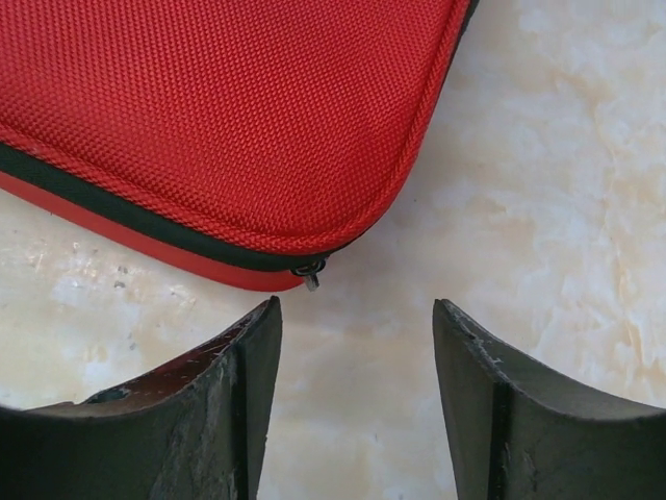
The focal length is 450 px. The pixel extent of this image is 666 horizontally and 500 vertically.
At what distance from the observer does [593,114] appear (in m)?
0.262

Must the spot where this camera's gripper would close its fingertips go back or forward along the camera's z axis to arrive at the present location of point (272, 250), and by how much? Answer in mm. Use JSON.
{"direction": "back", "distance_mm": 20}

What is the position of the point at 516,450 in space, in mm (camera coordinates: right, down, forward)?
(29, 32, 68)

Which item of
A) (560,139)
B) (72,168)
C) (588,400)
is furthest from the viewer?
(560,139)

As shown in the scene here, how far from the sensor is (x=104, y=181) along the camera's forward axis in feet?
0.405

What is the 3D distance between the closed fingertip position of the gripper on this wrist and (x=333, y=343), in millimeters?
71

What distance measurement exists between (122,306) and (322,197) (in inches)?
4.95

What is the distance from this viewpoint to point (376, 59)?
0.471 feet

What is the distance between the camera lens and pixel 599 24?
27.7cm

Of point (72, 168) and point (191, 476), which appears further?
point (72, 168)

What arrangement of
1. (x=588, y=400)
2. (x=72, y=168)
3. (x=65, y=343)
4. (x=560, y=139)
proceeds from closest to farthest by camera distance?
(x=588, y=400)
(x=72, y=168)
(x=65, y=343)
(x=560, y=139)

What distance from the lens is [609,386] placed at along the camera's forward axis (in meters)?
0.228

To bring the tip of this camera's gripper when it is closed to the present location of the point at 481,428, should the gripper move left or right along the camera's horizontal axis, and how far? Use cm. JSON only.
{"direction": "right", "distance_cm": 2.2}

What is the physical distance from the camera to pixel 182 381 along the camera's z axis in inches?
3.36

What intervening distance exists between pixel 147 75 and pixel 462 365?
115 millimetres

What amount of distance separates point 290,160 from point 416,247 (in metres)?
0.116

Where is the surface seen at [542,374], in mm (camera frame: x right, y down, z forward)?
(42, 25, 87)

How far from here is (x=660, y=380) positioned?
232 millimetres

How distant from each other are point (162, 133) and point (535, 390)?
112 mm

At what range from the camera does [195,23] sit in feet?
0.445

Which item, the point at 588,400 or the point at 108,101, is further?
the point at 108,101

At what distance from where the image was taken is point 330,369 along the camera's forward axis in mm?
213

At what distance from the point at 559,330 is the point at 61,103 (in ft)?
0.772

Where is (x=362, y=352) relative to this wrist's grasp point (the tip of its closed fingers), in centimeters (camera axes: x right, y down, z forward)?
(0.7, 2.8, 6.8)

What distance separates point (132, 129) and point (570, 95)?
24.9cm

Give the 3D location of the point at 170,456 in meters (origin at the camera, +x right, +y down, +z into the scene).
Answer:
(-0.023, 0.029, 0.065)

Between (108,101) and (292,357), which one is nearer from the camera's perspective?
(108,101)
